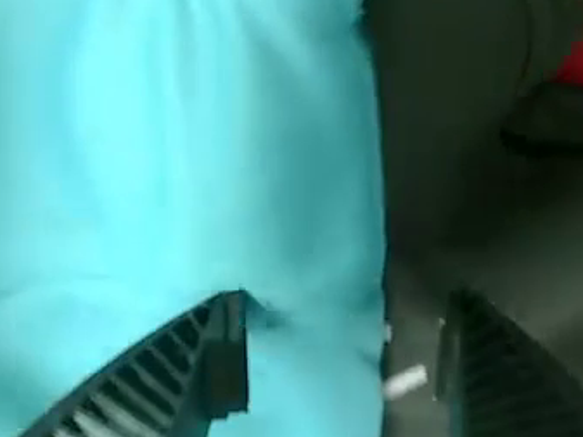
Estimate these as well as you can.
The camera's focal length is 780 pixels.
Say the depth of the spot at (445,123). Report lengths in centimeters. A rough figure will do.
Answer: About 14 cm from the camera.
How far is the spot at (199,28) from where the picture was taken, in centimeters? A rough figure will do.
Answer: I'd estimate 12 cm.
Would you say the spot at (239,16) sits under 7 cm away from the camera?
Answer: no
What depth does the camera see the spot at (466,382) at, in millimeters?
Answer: The spot at (466,382) sits about 105 mm away.
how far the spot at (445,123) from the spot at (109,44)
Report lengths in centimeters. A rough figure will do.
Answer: ~6 cm
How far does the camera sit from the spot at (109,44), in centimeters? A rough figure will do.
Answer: I'd say 14 cm.
